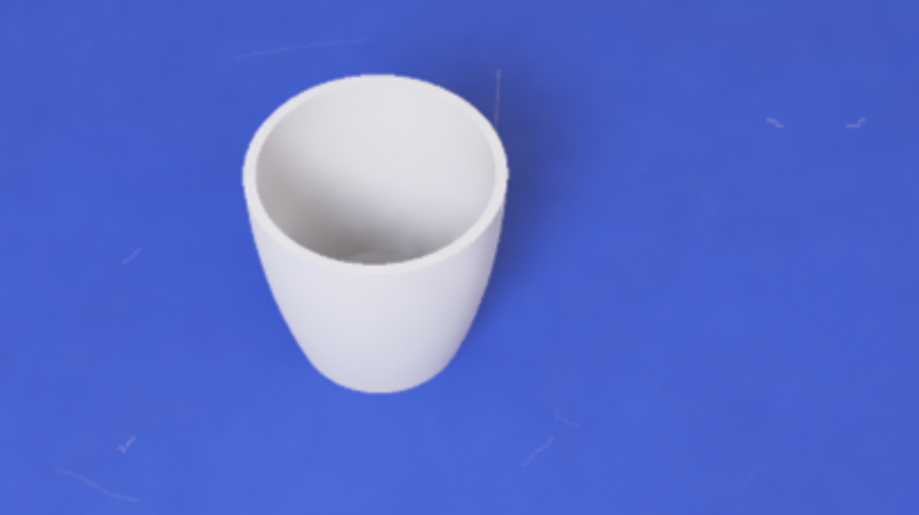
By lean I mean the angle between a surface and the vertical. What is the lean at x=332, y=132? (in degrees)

3 degrees

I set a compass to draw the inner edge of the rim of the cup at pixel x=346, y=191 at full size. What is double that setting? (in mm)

43 millimeters

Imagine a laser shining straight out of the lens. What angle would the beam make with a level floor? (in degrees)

53 degrees

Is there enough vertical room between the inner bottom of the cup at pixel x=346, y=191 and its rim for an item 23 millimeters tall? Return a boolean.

true

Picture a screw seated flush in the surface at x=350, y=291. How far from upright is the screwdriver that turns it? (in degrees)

88 degrees

